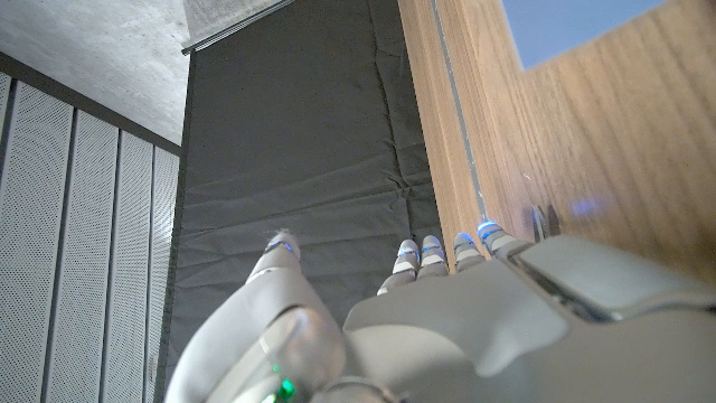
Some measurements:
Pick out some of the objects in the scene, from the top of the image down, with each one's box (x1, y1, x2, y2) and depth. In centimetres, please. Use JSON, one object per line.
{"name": "black fabric curtain", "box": [166, 0, 442, 381], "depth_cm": 81.5}
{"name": "white perforated panel", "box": [47, 112, 119, 402], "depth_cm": 110.9}
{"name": "white perforated panel", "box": [104, 132, 152, 403], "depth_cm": 129.9}
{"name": "white perforated panel", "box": [145, 148, 179, 402], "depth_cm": 166.2}

